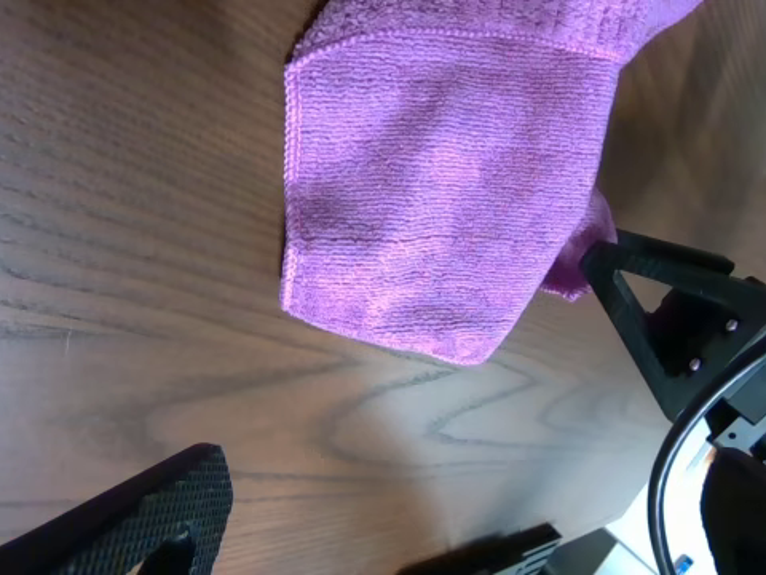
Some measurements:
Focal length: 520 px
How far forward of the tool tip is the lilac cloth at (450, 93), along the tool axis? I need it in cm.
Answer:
14.2 centimetres
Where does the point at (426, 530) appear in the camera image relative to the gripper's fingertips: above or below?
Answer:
Below
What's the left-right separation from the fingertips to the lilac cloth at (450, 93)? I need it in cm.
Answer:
Left: 0.3 centimetres
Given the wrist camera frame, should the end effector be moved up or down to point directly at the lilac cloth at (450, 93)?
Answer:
Up
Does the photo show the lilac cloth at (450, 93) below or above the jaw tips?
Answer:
Above
